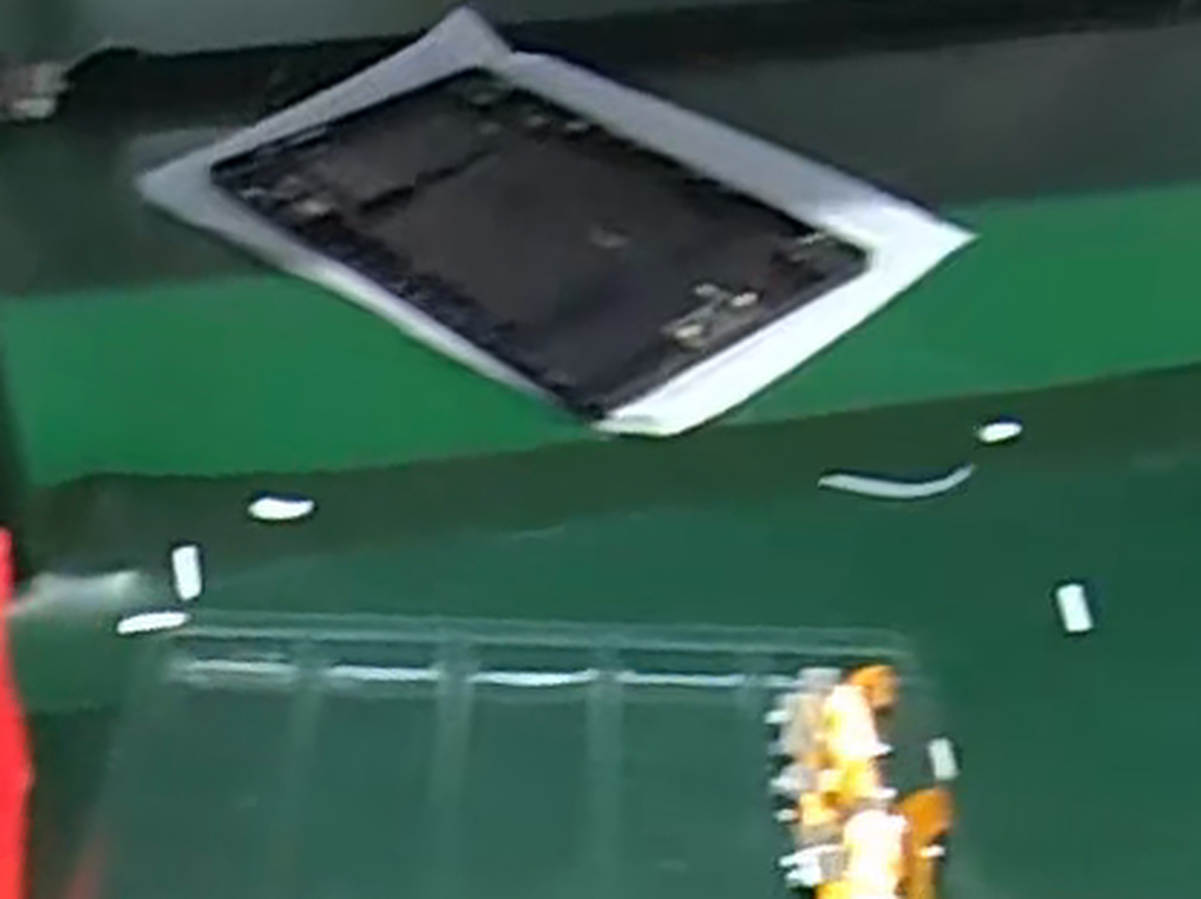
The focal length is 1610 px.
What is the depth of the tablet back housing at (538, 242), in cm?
65.9
